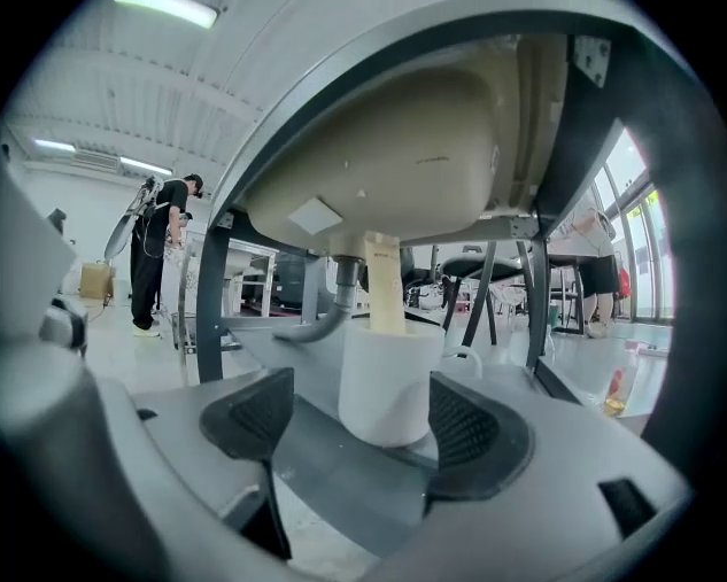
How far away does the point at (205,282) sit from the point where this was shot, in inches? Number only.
13.6
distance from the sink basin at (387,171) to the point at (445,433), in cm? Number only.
21.1
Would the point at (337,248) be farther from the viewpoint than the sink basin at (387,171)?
Yes
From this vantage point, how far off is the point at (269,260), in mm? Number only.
912
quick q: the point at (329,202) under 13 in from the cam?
Yes
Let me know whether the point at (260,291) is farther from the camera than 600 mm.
Yes
